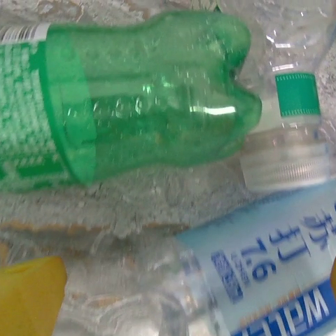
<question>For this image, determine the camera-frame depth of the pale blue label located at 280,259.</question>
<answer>about 0.094 meters</answer>
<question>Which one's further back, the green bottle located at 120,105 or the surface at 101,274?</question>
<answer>the surface at 101,274</answer>
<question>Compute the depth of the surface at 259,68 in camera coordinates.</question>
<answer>about 0.109 meters</answer>
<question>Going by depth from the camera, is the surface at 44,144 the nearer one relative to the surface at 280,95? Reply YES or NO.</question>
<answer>YES</answer>
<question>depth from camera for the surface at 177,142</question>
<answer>about 0.102 meters</answer>
